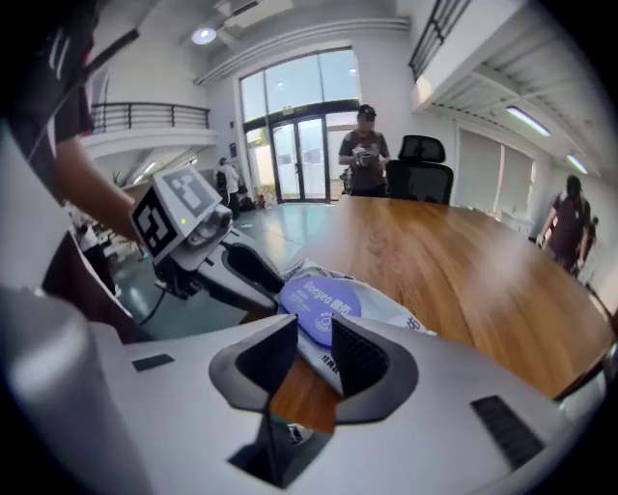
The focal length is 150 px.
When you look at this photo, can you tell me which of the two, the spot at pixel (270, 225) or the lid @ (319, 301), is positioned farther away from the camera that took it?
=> The spot at pixel (270, 225)
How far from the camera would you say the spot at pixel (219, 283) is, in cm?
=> ~12.7 centimetres
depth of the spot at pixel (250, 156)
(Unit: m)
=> ~4.346 metres
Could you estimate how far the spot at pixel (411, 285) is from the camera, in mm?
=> ~209 millimetres
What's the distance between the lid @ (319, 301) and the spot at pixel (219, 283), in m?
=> ~0.110 metres
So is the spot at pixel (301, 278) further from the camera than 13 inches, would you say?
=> No
